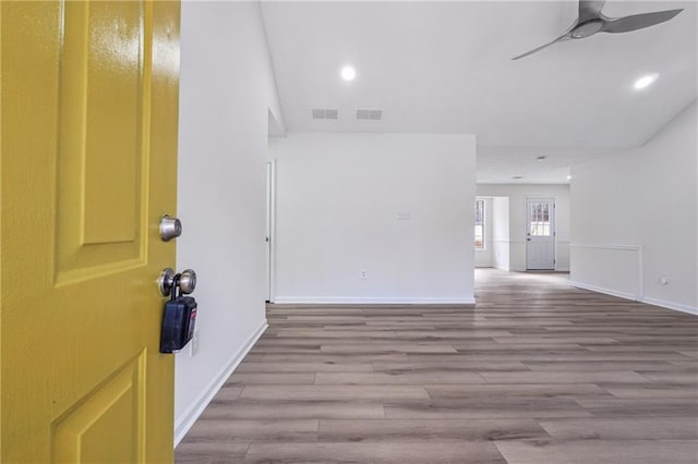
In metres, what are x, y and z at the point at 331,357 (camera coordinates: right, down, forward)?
(-0.14, 1.00, 2.53)

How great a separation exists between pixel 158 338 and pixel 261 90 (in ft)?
9.29

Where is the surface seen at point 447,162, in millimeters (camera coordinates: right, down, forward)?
(1361, -955, 4410)

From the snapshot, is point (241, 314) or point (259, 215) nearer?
point (241, 314)

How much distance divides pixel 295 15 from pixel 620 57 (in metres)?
3.39

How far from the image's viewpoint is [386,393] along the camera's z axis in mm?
1979

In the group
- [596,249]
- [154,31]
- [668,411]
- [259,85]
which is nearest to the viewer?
[154,31]

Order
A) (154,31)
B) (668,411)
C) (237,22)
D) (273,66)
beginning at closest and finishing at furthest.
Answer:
(154,31) < (668,411) < (237,22) < (273,66)

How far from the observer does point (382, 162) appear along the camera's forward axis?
442cm

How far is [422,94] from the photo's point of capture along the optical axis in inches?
150

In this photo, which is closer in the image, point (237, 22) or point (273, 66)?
point (237, 22)

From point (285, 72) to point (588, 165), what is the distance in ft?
18.2

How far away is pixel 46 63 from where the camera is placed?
414 mm

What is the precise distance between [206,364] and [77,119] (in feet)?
5.60

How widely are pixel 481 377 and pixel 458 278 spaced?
2.34 m

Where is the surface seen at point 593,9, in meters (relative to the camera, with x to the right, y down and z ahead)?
(1.81, -1.65, 2.37)

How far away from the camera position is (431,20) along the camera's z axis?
306cm

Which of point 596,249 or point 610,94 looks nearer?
point 610,94

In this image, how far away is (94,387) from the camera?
1.65 feet

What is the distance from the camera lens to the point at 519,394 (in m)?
1.97

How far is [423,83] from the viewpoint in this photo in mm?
3691

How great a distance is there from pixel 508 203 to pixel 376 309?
662 cm

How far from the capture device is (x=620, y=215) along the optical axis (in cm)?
509
